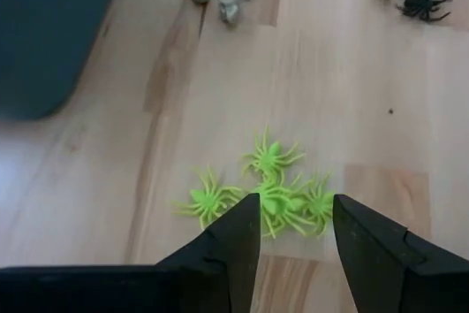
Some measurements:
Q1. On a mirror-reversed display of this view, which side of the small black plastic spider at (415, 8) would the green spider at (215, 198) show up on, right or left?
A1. right

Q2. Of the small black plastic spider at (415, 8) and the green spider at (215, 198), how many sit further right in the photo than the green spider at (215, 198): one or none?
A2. one

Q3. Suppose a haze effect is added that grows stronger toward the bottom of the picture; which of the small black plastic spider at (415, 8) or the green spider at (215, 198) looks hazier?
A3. the green spider

